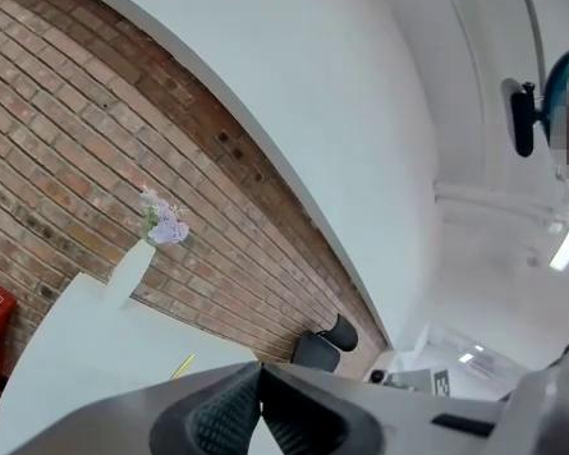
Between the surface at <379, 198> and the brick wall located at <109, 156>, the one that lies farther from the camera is the surface at <379, 198>.
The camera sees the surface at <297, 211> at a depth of ninety centimetres.
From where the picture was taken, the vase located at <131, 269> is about forty-one centimetres away.
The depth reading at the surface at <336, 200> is eighty-four centimetres.
